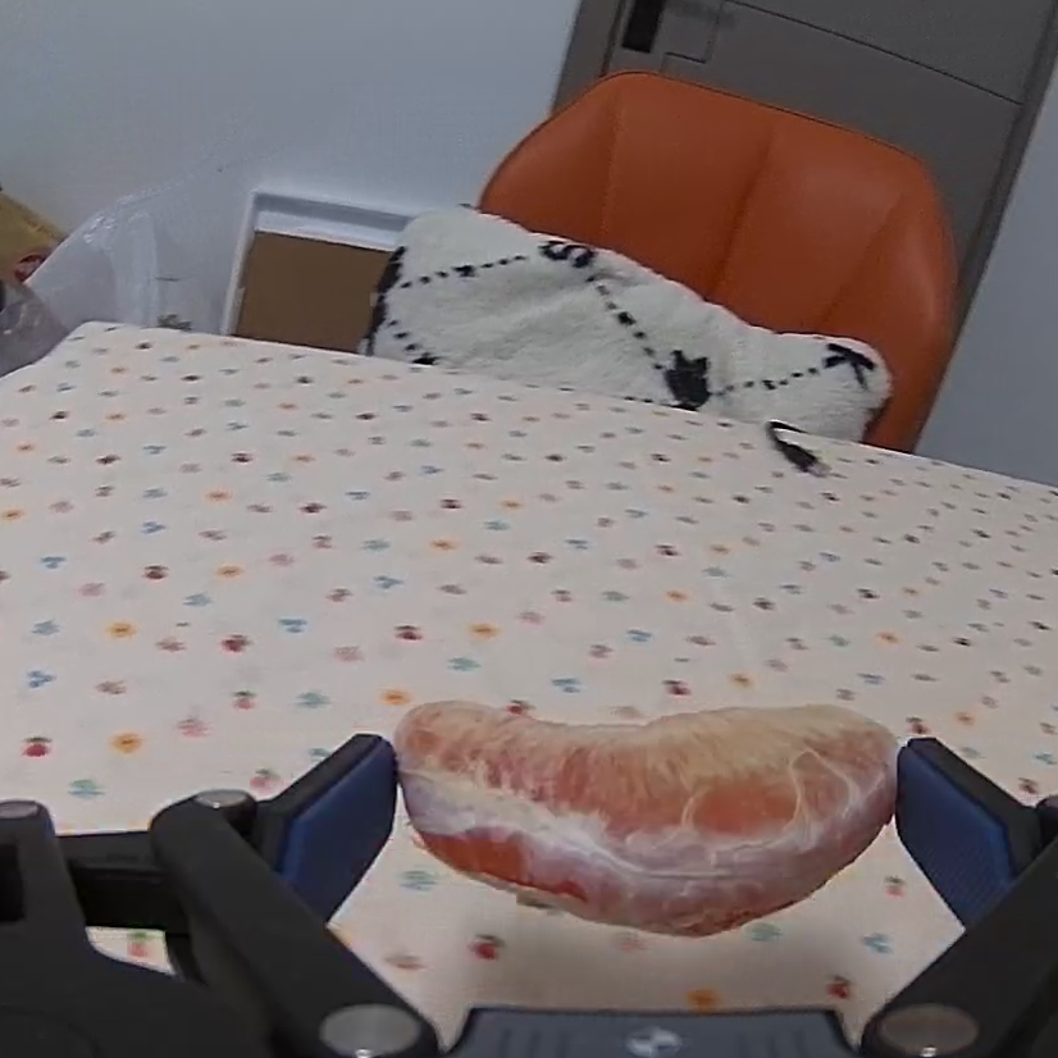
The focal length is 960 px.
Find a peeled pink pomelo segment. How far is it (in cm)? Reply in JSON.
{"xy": [648, 831], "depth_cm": 12.1}
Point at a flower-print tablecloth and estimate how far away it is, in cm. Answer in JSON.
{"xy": [405, 543], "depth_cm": 34.0}
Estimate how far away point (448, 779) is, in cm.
13.1
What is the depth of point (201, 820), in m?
0.091
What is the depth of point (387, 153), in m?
1.513
